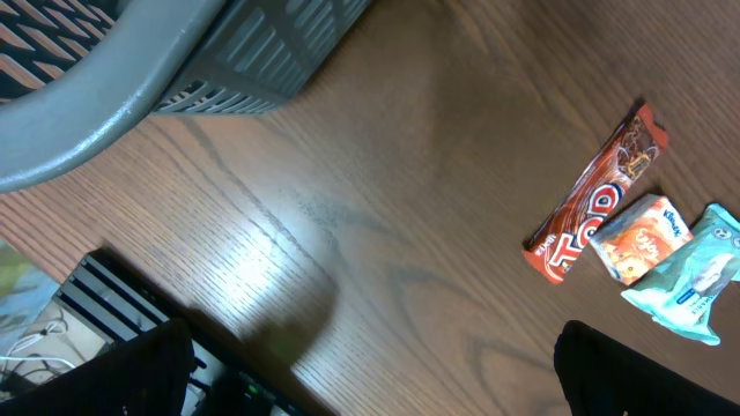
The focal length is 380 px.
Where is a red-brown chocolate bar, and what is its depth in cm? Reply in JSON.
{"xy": [636, 145], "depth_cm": 33.6}
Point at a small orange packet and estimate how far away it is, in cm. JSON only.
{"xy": [636, 242], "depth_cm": 33.4}
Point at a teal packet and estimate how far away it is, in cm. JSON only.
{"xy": [679, 288], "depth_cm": 33.5}
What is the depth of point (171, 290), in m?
0.376
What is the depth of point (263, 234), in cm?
36.8
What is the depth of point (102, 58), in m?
0.112
